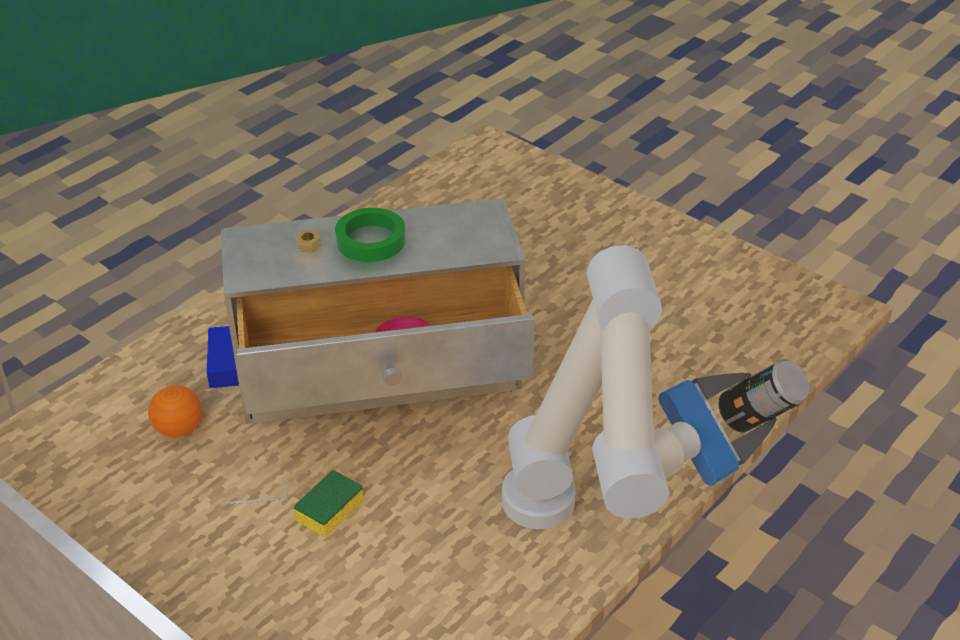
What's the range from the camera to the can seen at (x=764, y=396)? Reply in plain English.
Seen from the camera, the can seen at (x=764, y=396) lies at a depth of 1.75 metres.
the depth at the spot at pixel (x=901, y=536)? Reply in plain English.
The distance from the camera to the spot at pixel (x=901, y=536) is 2.82 metres.
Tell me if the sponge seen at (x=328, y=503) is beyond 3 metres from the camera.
No
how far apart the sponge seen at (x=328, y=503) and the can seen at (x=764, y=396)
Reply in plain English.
The straight-line distance between the sponge seen at (x=328, y=503) and the can seen at (x=764, y=396) is 0.63 metres.
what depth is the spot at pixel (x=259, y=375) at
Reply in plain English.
The spot at pixel (x=259, y=375) is at a depth of 1.80 metres.
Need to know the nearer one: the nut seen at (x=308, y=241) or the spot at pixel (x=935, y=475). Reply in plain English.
Depth-wise, of the nut seen at (x=308, y=241) and the spot at pixel (x=935, y=475), the nearer is the nut seen at (x=308, y=241).
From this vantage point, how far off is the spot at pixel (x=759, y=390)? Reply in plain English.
The distance from the camera to the spot at pixel (x=759, y=390) is 1.76 metres.
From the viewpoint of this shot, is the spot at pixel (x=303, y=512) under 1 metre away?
No
